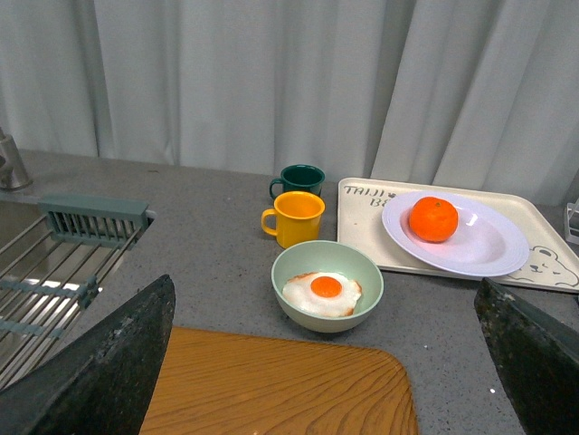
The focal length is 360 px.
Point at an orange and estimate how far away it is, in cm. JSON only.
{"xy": [432, 219], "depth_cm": 55.3}
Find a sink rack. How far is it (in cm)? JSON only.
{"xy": [69, 249], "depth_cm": 64.1}
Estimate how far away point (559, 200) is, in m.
0.721
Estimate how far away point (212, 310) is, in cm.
45.1
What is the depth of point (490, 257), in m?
0.565
